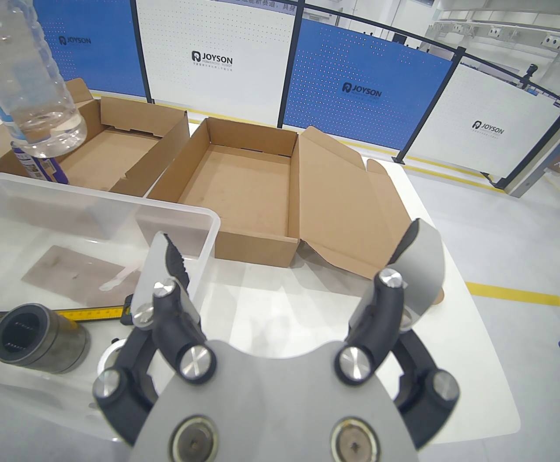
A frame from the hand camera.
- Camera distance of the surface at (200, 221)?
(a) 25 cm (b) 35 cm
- (a) 25 cm
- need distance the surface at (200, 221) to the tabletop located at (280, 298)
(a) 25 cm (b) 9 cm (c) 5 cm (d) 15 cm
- (d) 15 cm
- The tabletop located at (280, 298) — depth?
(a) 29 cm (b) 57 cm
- (a) 29 cm
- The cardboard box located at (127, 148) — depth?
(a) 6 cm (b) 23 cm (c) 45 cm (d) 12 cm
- (c) 45 cm
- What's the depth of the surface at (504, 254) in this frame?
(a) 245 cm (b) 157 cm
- (b) 157 cm
